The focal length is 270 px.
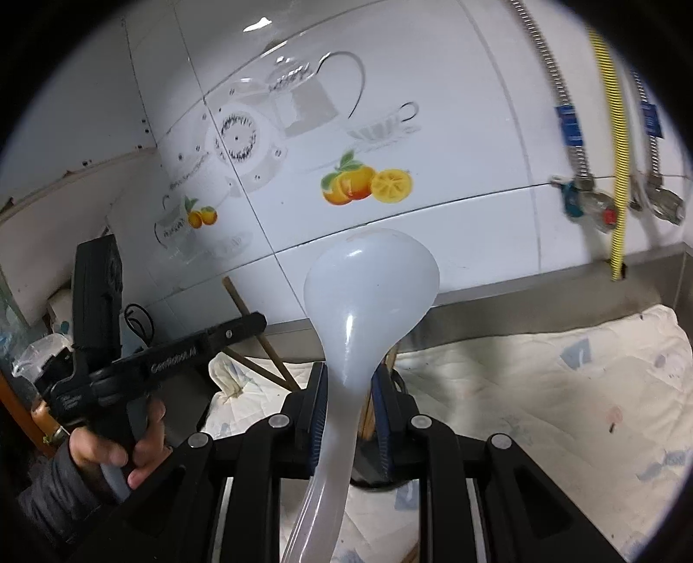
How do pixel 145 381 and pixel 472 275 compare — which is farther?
pixel 472 275

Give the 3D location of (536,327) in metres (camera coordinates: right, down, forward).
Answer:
(0.239, 0.035, 0.273)

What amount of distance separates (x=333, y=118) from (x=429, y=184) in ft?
0.41

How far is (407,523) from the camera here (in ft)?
0.62

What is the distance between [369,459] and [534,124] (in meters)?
0.37

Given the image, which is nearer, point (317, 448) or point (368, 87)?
point (317, 448)

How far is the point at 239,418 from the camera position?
0.41m

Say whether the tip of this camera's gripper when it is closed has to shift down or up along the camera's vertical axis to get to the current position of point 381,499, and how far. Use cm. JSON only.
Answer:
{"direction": "down", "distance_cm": 17.8}

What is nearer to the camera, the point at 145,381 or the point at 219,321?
the point at 145,381

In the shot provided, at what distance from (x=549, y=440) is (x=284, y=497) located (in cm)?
31.4

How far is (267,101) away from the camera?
0.762 feet

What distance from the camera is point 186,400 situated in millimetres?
405

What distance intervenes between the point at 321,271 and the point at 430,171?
0.583ft

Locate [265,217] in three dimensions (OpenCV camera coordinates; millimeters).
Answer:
(-105, -105, 318)

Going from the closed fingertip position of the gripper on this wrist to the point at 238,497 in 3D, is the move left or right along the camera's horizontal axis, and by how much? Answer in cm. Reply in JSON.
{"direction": "left", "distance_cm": 2.7}

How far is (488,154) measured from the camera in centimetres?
21.4

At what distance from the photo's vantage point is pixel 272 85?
22.0cm

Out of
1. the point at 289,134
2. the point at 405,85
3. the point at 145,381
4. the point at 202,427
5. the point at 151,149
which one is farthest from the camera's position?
the point at 202,427

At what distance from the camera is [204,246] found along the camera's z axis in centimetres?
36.9

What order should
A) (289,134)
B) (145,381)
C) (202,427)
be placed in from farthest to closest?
1. (202,427)
2. (289,134)
3. (145,381)

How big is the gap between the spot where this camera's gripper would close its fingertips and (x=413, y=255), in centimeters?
7.4

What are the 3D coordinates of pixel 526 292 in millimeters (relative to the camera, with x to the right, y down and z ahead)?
(207, -7, 258)

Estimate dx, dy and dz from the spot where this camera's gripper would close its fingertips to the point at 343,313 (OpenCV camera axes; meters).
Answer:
(-0.003, -0.029, 0.005)

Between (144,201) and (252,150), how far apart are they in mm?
260

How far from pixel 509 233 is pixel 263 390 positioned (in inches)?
17.92

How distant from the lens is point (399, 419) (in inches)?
3.13

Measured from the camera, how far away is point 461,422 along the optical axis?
0.27 meters
